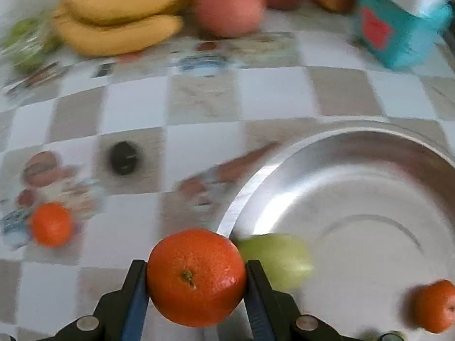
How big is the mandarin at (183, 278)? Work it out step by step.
Real size ~ 3.8 cm
Opposite edges: (146, 278), (245, 278)
Apparent size = 245 - 146 = 99 px
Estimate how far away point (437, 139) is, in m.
0.200
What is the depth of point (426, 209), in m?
0.181
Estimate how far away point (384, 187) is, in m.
0.195
